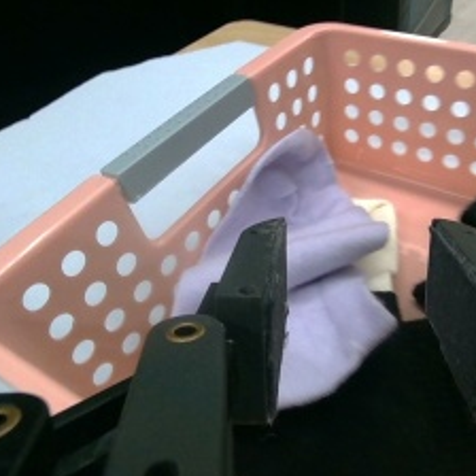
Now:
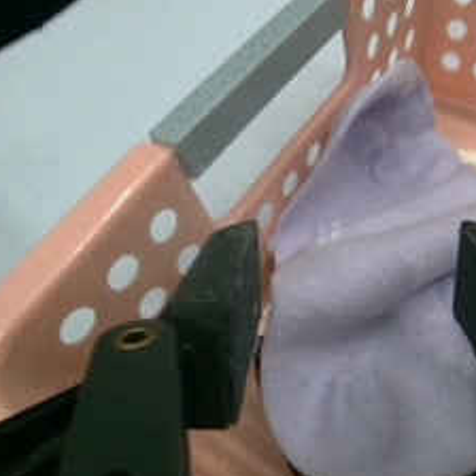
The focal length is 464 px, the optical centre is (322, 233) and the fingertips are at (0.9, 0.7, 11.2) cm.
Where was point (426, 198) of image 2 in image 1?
[316, 225]
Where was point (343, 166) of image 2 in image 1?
[259, 209]
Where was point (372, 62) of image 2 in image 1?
[281, 132]
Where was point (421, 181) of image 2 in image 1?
[321, 221]
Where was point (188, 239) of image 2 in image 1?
[126, 247]
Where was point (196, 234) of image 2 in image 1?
[134, 245]
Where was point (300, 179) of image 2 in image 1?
[222, 215]
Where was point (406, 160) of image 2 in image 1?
[313, 207]
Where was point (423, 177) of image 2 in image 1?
[323, 216]
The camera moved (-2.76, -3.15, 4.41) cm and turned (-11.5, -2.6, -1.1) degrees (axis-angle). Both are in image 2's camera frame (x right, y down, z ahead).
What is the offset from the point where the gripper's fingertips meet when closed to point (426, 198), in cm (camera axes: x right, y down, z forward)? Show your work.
Same point in image 1: (316, 225)
Lens distortion: small
Without the rotation = (316, 225) rotated by (11.5, 2.6, 1.1) degrees = (338, 130)
Parallax in x = 338 − 426 = -88 px
Pixels from centre = 338 − 322 = 16 px
Depth = (focal length × move right − pixels from centre × move ahead) ÷ parallax = (464 × (-2.76) − 16 × 4.41) ÷ (-88) = (-1280.64 − 70.56) ÷ (-88) = -1351.2 ÷ (-88) = 15.4 cm
Right of the camera = (x − centre x) × depth ÷ focal length = (426 − 322) × 15.4 ÷ 464 = 3.5 cm
Down from the camera = (y − centre y) × depth ÷ focal length = (198 − 233) × 15.4 ÷ 464 = -1.2 cm
Offset = (right, down, depth) − fingertips = (3.5, -1.2, 15.4) − (0.9, 0.7, 11.2) = (2.6, -1.9, 4.2) cm
Between the fingers? no
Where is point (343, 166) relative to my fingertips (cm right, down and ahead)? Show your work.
Same point in image 1: (259, 209)
Lens distortion: small
Without the rotation = (259, 209) rotated by (11.5, 2.6, 1.1) degrees = (280, 113)
Parallax in x = 280 − 343 = -63 px
Pixels from centre = 280 − 322 = -42 px
Depth = (focal length × move right − pixels from centre × move ahead) ÷ parallax = (464 × (-2.76) − (-42) × 4.41) ÷ (-63) = (-1280.64 − (-185.22)) ÷ (-63) = -1095.42 ÷ (-63) = 17.4 cm
Right of the camera = (x − centre x) × depth ÷ focal length = (343 − 322) × 17.4 ÷ 464 = 0.8 cm
Down from the camera = (y − centre y) × depth ÷ focal length = (166 − 233) × 17.4 ÷ 464 = -2.5 cm
Offset = (right, down, depth) − fingertips = (0.8, -2.5, 17.4) − (0.9, 0.7, 11.2) = (-0.1, -3.2, 6.2) cm
Between the fingers? no
